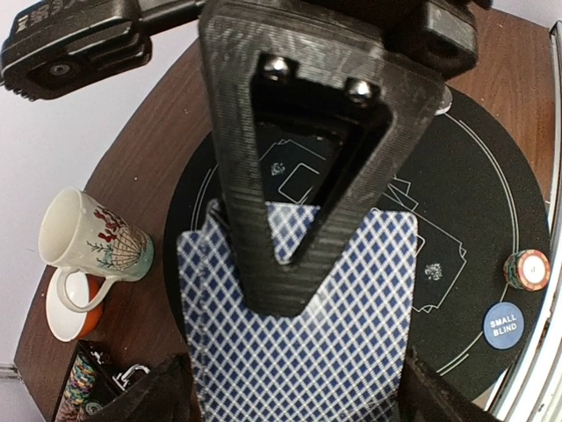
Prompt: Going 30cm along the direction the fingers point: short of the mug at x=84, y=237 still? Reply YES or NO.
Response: NO

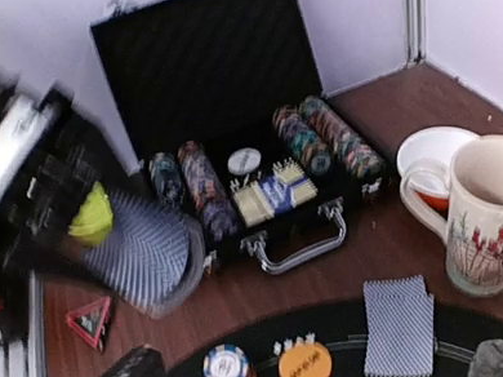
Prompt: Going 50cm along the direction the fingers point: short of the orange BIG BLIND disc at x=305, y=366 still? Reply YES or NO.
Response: NO

